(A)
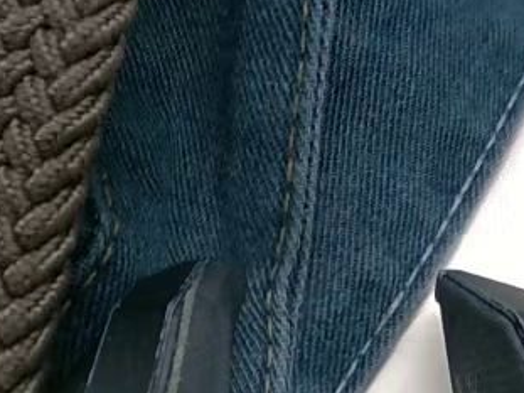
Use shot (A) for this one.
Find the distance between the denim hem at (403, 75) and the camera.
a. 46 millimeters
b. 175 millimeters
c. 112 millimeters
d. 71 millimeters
c
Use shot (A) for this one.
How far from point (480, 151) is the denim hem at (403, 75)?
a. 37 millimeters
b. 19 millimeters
b
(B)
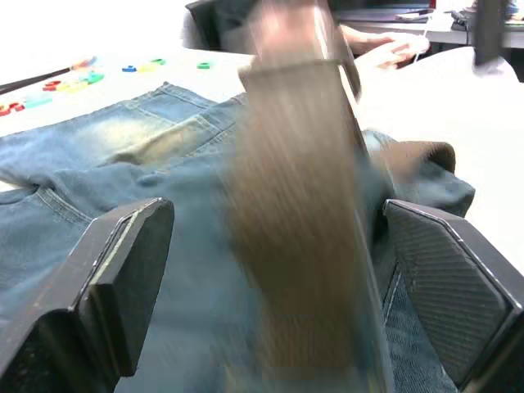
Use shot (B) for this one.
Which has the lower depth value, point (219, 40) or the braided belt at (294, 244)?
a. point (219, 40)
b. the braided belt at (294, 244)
b
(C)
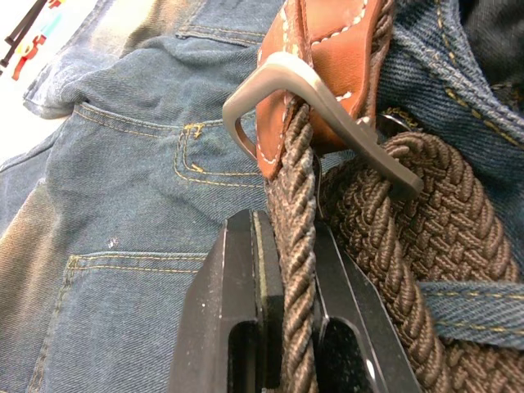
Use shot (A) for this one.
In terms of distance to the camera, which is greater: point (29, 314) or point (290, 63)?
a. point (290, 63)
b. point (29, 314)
a
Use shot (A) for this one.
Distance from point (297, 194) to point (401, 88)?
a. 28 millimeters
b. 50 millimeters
a
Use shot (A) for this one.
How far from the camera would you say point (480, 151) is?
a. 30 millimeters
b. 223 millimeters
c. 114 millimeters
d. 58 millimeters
c
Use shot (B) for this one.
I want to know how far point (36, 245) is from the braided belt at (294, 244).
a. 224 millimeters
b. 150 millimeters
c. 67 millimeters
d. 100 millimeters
a
